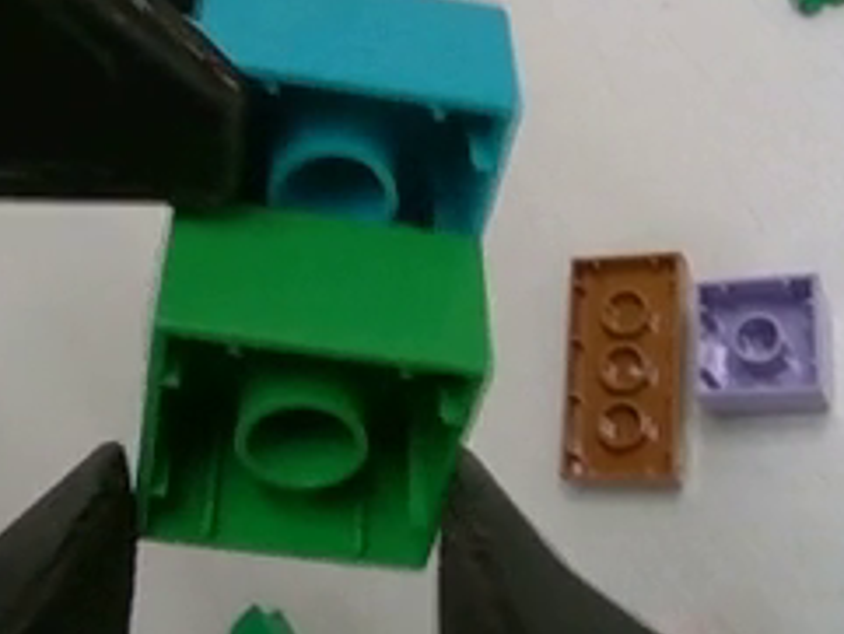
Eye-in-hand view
Prompt: If something is placed just right of the blue brick @ <393, 96> in the picture, is it on the side of the blue brick @ <393, 96> that faces the purple brick @ <758, 366>?
Response: Yes.

Prompt: If you rotated the image a half turn, which side of the blue brick @ <393, 96> would the purple brick @ <758, 366> be on, left or right?
Response: Left.

Prompt: Would the blue brick @ <393, 96> need a longer hook than the purple brick @ <758, 366> to pull it in to the camera?
Response: No.

